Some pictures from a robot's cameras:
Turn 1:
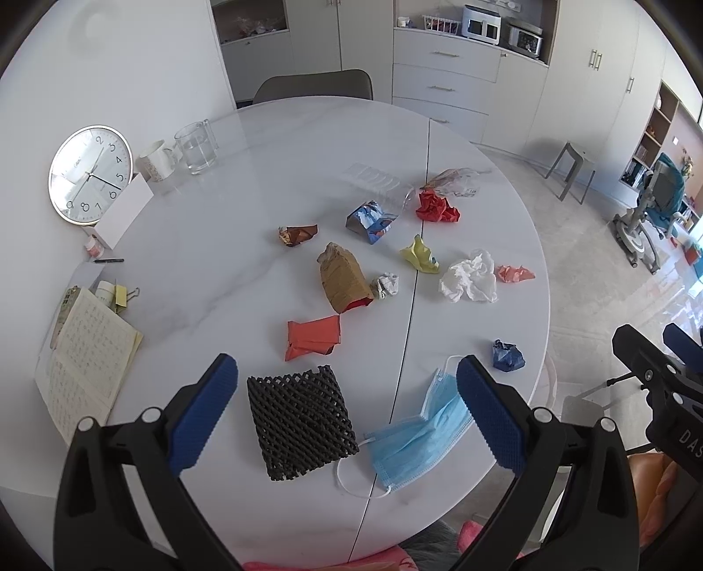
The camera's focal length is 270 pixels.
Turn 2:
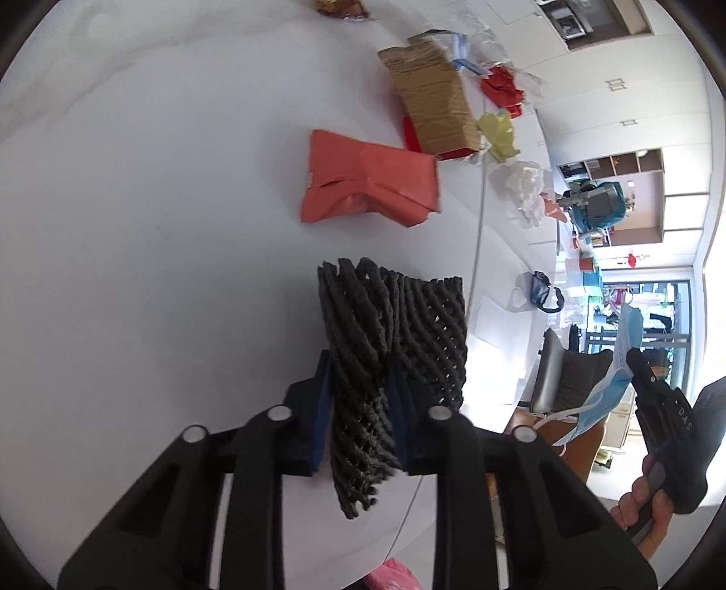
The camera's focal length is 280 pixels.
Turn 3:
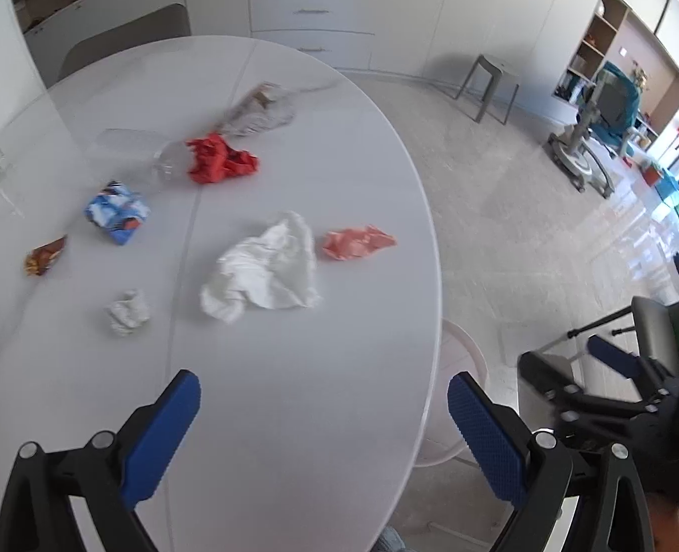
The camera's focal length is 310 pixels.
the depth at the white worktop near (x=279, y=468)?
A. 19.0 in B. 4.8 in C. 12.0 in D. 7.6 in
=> D
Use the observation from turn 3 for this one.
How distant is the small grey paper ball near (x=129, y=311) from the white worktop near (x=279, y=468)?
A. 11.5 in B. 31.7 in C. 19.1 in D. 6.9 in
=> D
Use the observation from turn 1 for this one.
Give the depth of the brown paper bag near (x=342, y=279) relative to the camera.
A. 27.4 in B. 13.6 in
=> B
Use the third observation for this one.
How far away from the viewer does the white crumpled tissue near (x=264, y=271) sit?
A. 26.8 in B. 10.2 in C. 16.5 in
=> B
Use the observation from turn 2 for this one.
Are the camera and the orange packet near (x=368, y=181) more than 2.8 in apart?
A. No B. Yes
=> B
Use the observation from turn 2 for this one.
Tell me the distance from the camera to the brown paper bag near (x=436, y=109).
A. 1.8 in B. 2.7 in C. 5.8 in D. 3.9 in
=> C
